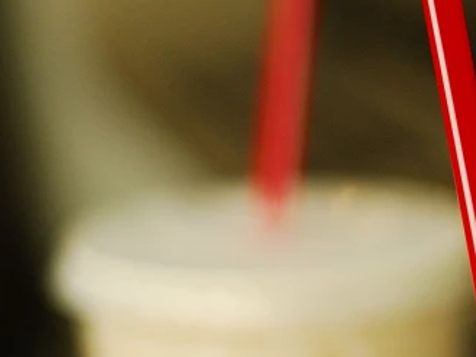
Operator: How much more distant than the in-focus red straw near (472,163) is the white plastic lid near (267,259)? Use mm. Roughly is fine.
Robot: 180
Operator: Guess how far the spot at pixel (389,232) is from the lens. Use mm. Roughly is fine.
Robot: 569
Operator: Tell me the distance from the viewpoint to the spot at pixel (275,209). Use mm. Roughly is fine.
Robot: 574
